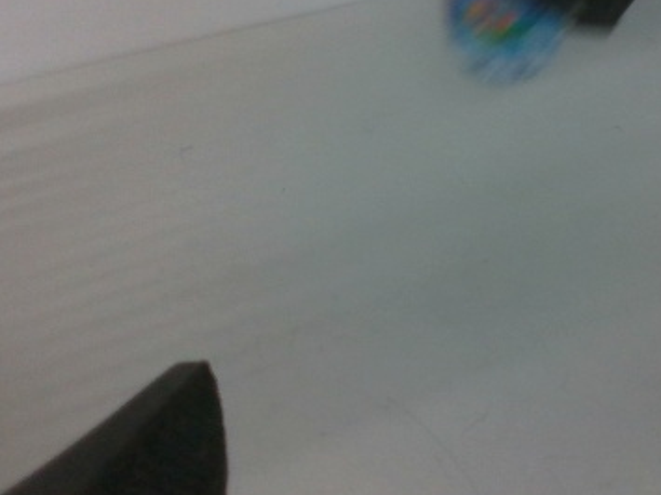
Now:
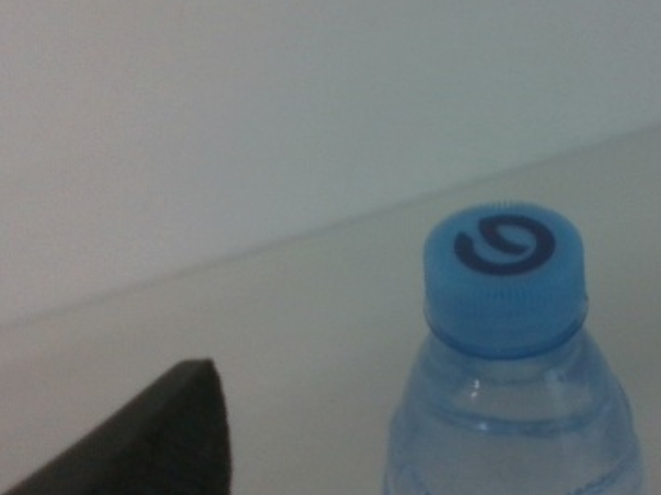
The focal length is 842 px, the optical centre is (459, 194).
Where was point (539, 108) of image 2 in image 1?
out of view
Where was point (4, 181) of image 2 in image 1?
out of view
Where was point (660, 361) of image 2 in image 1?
[528, 113]
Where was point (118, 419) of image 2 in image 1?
on the gripper
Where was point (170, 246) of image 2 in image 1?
[197, 22]
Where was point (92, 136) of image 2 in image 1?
out of view
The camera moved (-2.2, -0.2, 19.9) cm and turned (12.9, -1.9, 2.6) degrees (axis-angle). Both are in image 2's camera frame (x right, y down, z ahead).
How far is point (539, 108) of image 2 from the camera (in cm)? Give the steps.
Match in image 1: out of view, so can't triangulate
Depth by eye ~ 51.8 cm
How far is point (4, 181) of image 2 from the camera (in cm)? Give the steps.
Match in image 1: out of view, so can't triangulate
Depth by eye ~ 39.9 cm
